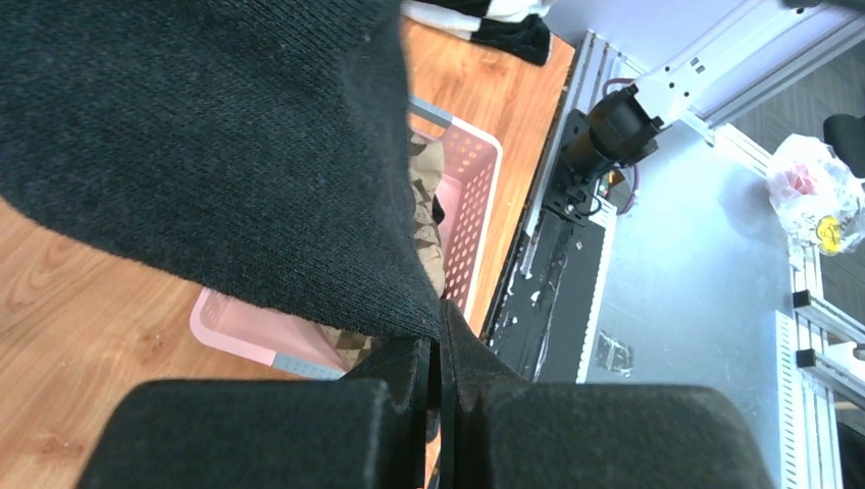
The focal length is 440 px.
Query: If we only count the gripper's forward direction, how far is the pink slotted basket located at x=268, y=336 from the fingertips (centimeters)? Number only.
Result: 11
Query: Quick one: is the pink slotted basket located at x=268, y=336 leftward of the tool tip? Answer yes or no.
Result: yes
